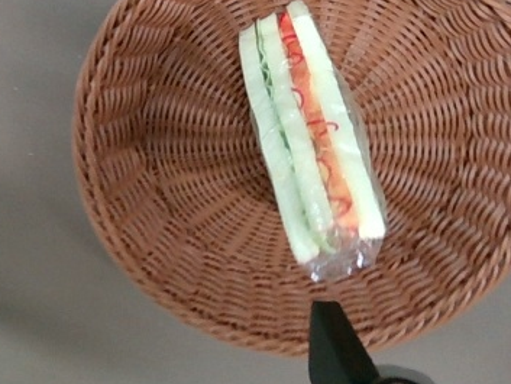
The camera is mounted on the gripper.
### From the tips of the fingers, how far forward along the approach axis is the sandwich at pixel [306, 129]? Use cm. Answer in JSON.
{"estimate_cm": 14.5}

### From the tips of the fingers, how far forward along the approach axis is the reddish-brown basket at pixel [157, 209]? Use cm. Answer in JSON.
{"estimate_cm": 24.0}

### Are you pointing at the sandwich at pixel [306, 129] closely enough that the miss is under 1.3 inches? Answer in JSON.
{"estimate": false}

